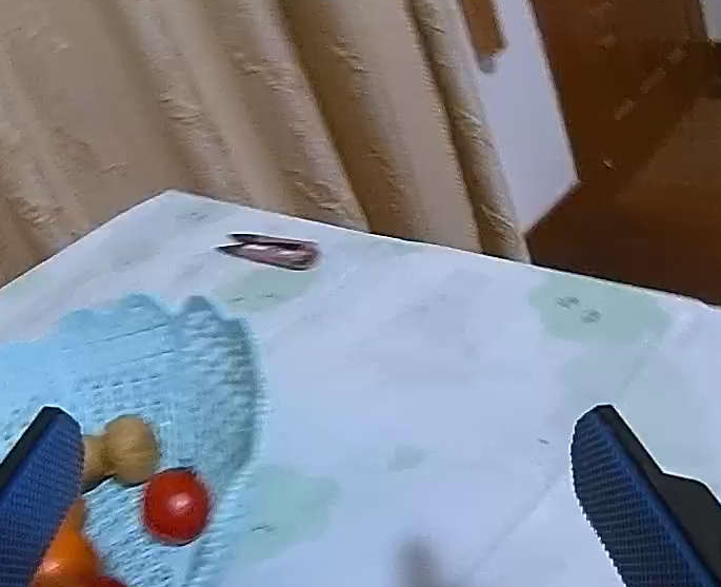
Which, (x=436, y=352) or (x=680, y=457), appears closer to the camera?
(x=680, y=457)

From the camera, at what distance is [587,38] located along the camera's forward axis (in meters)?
1.475

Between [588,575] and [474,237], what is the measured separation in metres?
0.935

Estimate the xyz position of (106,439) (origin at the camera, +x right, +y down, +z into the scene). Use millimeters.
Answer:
(-104, 62, 250)

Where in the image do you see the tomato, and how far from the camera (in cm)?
(177, 504), 21.6 cm

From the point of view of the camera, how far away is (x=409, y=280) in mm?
323

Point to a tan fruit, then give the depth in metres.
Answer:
[129,449], 0.246 metres

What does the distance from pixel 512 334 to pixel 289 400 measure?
9.8cm

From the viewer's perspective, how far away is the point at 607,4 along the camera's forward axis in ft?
4.971

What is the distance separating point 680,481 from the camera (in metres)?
0.086

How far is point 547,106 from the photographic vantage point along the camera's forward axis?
4.624 ft

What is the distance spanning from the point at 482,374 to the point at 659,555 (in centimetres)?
16.7

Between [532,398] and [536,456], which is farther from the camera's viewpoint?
[532,398]

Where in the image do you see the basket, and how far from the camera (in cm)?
(203, 359), 25.9 cm

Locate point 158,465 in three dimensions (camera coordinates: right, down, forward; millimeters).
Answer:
(-83, 73, 256)

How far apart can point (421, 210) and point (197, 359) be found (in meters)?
0.757

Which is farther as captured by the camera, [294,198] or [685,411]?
[294,198]

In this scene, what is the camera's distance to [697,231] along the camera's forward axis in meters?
1.490

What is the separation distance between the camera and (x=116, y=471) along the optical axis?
24.9 centimetres

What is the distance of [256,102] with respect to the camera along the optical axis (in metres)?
0.846
